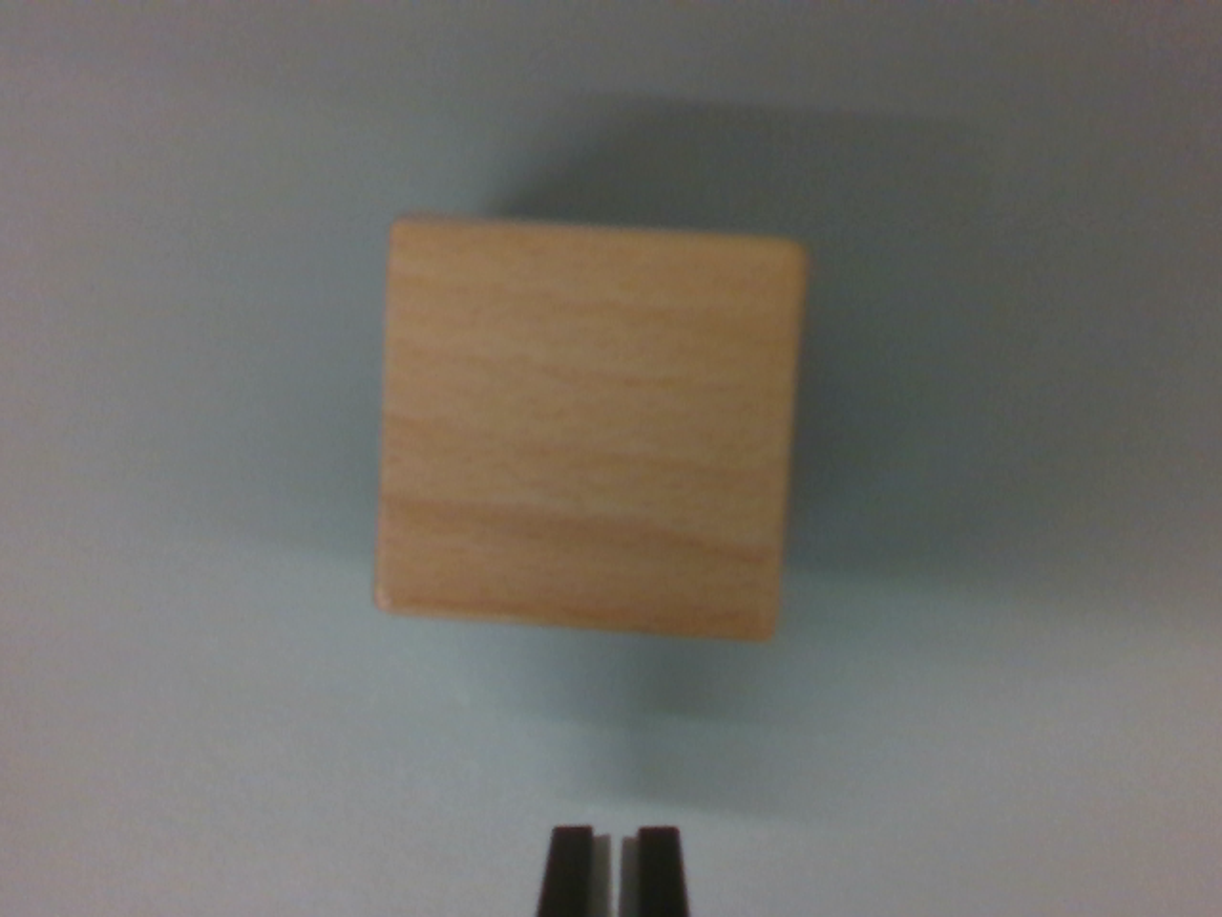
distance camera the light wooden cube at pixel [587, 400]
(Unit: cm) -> 12.5 cm.
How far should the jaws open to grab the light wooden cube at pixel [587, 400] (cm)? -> 4.4 cm.
